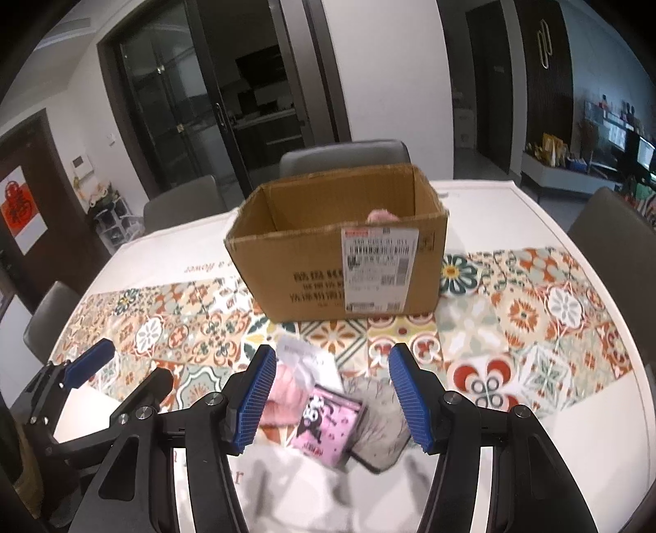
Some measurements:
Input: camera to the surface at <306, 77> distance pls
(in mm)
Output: ~1104 millimetres
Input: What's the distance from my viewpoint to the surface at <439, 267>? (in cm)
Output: ~25.3 centimetres
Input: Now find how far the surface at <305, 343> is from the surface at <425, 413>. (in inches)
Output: ~7.9 inches
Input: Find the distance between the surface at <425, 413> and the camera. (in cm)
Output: ~7.1 centimetres
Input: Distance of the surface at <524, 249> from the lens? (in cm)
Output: ~35.6 centimetres
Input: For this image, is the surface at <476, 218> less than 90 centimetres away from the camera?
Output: yep
